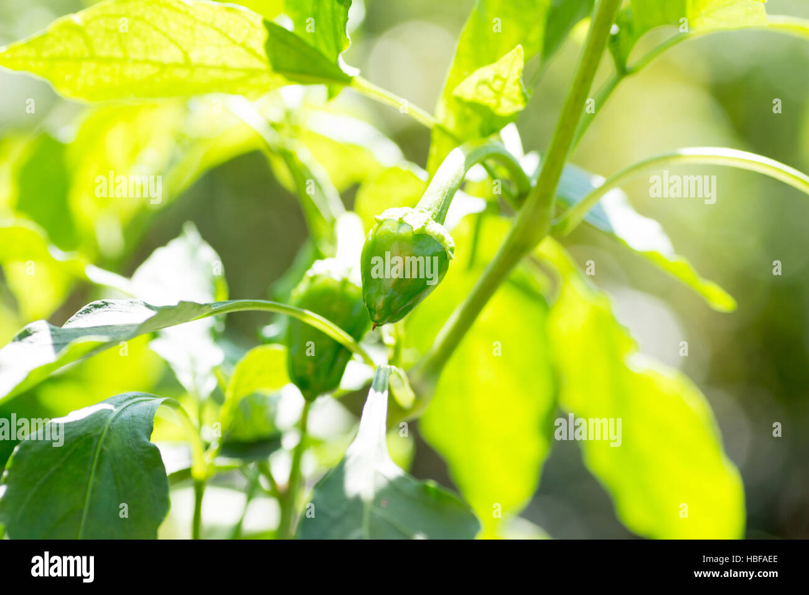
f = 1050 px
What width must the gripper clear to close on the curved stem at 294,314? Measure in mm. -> 2 mm
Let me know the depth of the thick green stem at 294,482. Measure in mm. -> 264 mm
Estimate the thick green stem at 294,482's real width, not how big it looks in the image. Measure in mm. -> 3 mm
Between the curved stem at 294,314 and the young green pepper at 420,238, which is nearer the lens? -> the young green pepper
